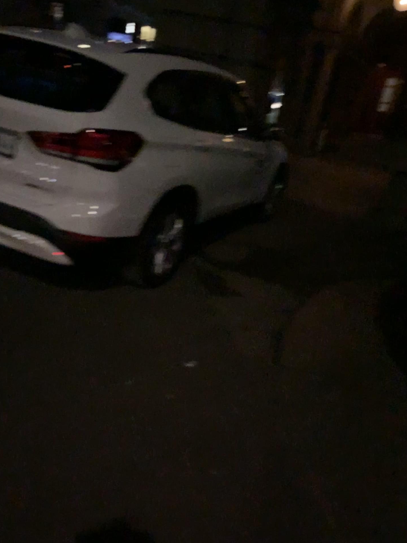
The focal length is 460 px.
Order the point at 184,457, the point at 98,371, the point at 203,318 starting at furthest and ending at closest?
the point at 203,318 → the point at 98,371 → the point at 184,457

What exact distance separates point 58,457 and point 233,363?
1.09 meters

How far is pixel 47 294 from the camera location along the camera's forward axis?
109 inches

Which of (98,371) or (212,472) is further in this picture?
(98,371)

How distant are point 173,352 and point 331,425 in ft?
2.88

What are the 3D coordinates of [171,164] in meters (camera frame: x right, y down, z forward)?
(-0.20, -0.65, 2.78)

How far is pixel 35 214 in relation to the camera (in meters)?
2.56

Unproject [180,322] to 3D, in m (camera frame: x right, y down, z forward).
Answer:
(-0.14, 0.31, 2.81)

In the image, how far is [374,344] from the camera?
3039 millimetres

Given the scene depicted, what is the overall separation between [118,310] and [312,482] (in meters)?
1.48

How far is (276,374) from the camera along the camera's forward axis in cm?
250

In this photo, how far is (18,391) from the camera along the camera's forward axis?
196 cm

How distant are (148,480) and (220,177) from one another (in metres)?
2.30

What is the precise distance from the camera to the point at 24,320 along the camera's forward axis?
96.4 inches

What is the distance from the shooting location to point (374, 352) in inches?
115

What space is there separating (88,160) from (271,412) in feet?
5.29

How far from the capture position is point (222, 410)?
213 cm

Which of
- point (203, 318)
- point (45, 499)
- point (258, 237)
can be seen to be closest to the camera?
point (45, 499)

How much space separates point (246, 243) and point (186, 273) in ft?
3.59

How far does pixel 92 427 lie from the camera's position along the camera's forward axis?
186 centimetres

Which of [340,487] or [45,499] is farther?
[340,487]

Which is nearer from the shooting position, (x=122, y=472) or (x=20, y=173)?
(x=122, y=472)

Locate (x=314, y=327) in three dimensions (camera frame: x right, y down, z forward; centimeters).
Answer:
(75, 38, 310)
